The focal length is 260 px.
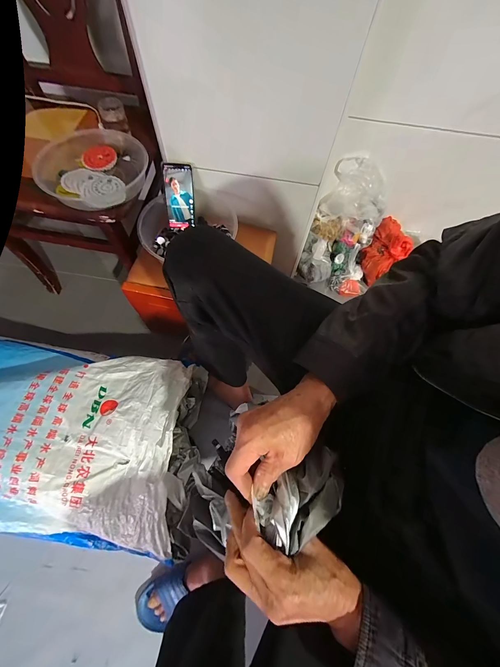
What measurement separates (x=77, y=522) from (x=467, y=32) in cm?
144.1

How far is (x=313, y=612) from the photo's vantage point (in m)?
0.245

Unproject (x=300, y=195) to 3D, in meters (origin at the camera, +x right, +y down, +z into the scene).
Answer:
(0.133, -0.360, 0.685)

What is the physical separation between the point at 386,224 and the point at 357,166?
264 millimetres

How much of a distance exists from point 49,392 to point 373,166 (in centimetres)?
112.1

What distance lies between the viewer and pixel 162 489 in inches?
20.65

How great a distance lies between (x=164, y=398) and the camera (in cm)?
60.1

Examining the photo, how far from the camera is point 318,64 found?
63.5 centimetres

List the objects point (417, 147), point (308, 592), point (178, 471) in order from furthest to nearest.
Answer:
point (417, 147), point (178, 471), point (308, 592)

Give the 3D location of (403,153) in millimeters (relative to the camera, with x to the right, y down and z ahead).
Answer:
(487, -572, 834)

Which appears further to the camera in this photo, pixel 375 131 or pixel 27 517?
pixel 375 131

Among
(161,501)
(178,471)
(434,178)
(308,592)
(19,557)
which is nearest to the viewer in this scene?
(308,592)

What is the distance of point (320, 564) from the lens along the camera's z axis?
0.263 m

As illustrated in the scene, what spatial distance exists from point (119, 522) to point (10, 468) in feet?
0.766

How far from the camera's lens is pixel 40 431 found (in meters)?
0.538

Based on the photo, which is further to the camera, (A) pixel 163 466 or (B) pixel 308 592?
(A) pixel 163 466

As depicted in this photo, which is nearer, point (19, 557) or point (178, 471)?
point (178, 471)

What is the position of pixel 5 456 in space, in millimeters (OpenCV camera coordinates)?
(-471, 237, 507)

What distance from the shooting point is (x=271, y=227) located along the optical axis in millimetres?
795

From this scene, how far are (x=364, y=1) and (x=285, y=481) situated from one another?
0.821 metres

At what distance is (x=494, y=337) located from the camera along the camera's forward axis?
216mm

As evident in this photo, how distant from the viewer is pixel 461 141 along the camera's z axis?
780mm

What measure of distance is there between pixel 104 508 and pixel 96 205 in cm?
60.9
